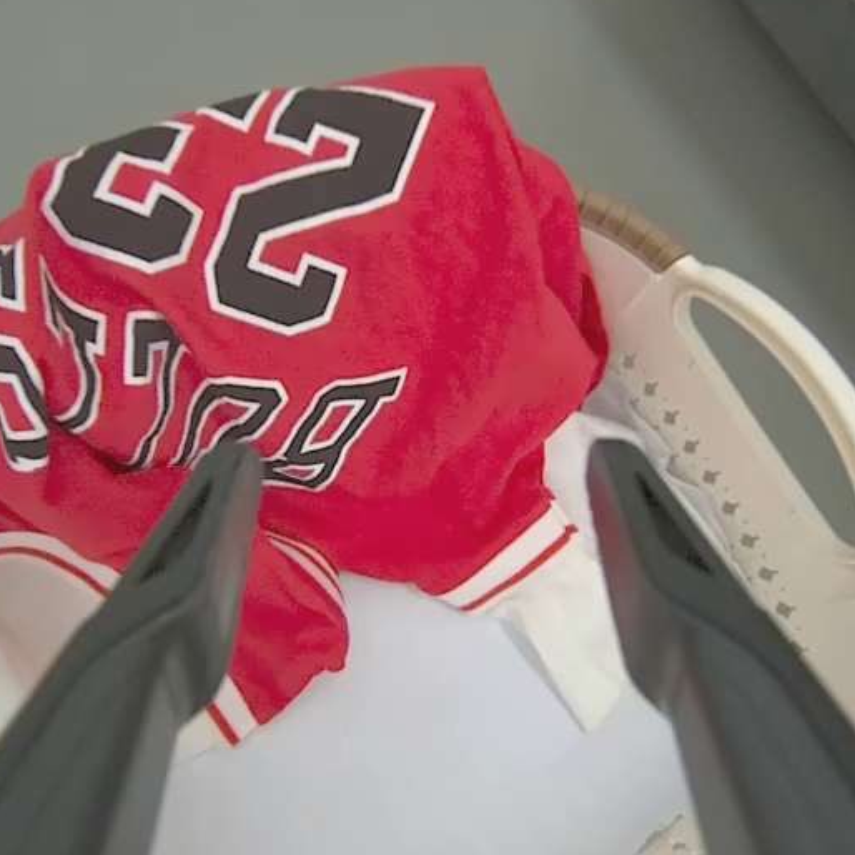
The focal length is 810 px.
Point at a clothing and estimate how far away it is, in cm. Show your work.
Pixel: (283, 275)
Edge pixels: (86, 148), (345, 642)
Size in the image = √((345 − 86)² + (642 − 148)²) = 558 px
Real size ≈ 17.8 cm
Depth = focal length × real size ÷ size in the image = 810 × 17.8 ÷ 558 = 25.8 cm
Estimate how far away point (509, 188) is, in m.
0.238
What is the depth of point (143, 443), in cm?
23.7
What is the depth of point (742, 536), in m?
0.280
